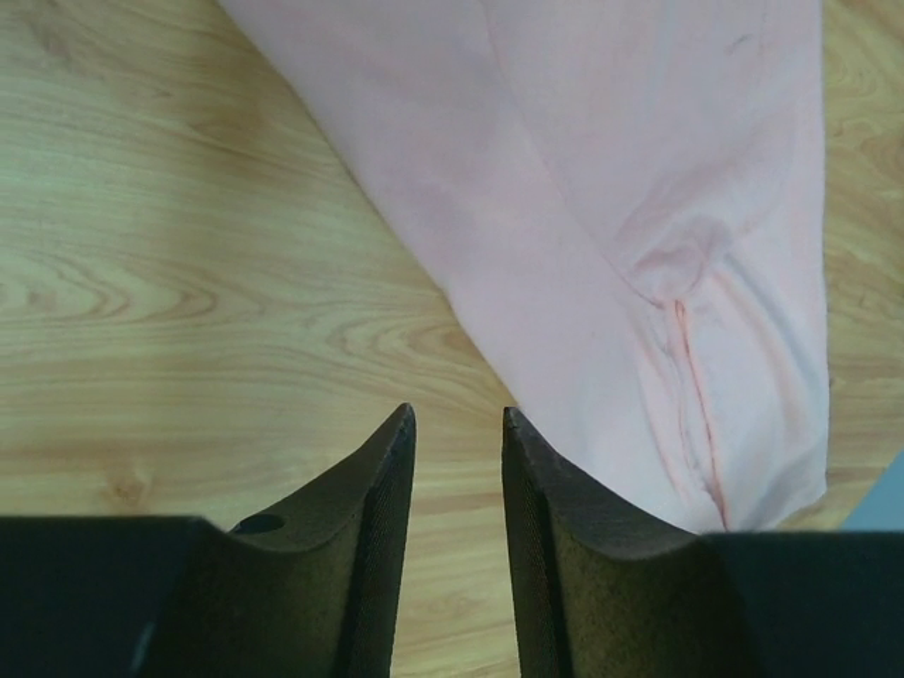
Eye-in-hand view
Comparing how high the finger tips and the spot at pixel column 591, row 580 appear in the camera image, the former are higher.
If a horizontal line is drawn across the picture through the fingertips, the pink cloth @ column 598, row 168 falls above it.
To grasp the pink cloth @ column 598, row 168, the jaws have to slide right.
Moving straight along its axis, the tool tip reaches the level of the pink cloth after 14 centimetres.
